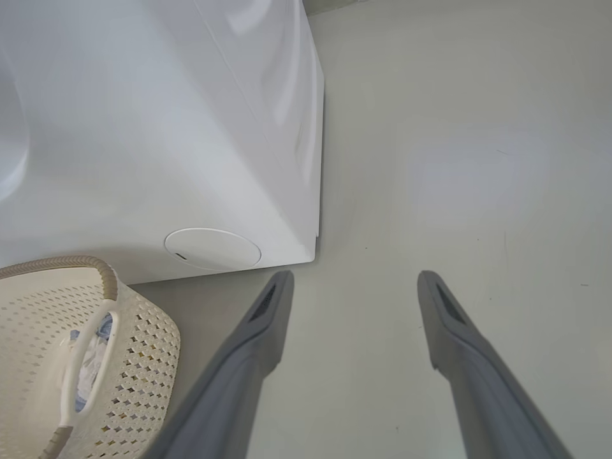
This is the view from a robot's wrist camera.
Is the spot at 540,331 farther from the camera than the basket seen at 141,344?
No
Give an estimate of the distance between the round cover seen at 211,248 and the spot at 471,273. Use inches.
About 11.8in
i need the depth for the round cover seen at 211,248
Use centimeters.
About 37.9cm
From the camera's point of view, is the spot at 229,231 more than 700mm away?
No
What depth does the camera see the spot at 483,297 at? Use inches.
About 12.5in
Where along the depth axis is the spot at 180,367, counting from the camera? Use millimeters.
About 411mm
